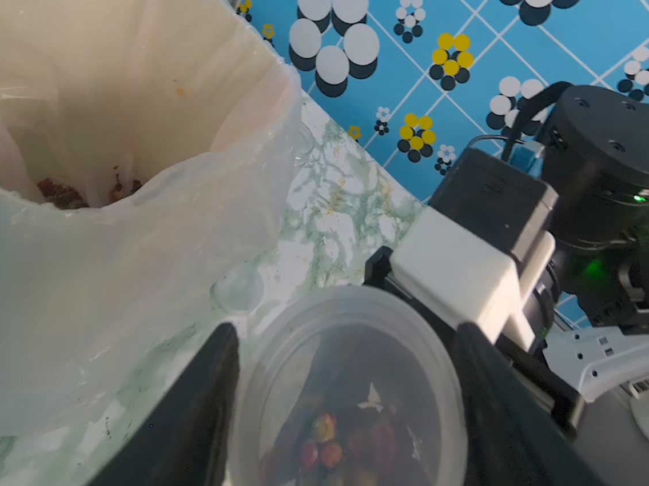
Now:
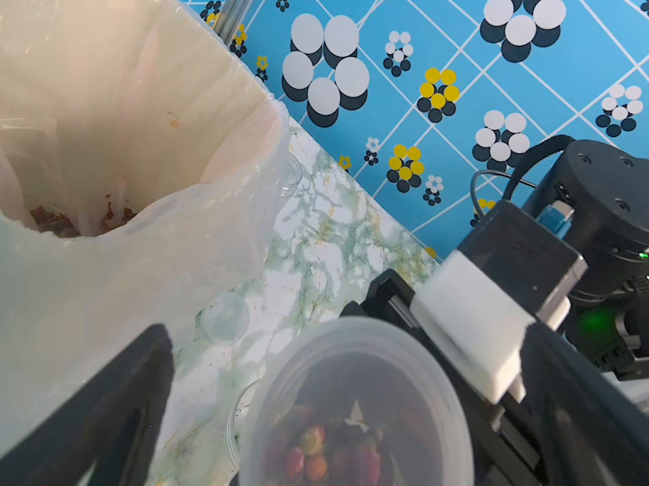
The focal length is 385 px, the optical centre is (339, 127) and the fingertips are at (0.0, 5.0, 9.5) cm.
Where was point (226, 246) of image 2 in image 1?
[240, 216]
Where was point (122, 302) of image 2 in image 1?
[132, 277]
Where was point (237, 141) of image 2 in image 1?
[247, 107]
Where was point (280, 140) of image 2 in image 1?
[292, 106]
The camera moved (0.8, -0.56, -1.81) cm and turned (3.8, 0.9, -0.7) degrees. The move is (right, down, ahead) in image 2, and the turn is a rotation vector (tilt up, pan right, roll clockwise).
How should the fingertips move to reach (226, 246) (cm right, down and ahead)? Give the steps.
Match in image 1: (240, 216)
Lens distortion: small
Without the rotation = (240, 216) rotated by (-3.8, -0.9, 0.7) degrees = (230, 243)
Shift in x = 230 - 226 = 4 px, too small to triangulate
Estimated depth ≈ 24.8 cm
Right of the camera ≈ -7.3 cm
Down from the camera ≈ 7.2 cm
From the fingertips = (right, down, depth) - fingertips = (-7.3, 7.2, 24.8) - (0.0, 5.0, 9.5) = (-7.3, 2.2, 15.3) cm
Would closing now pinch that exact spot? no
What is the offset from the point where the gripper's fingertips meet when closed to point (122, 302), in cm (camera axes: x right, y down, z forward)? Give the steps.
Match in image 1: (132, 277)
Lens distortion: small
Without the rotation = (132, 277) rotated by (-3.8, -0.9, 0.7) degrees = (116, 306)
Shift in x = 116 - 122 = -6 px, too small to triangulate
Estimated depth ≈ 19.1 cm
Right of the camera ≈ -10.8 cm
Down from the camera ≈ 8.2 cm
From the fingertips = (right, down, depth) - fingertips = (-10.8, 8.2, 19.1) - (0.0, 5.0, 9.5) = (-10.8, 3.2, 9.6) cm
Would closing now pinch that exact spot? no
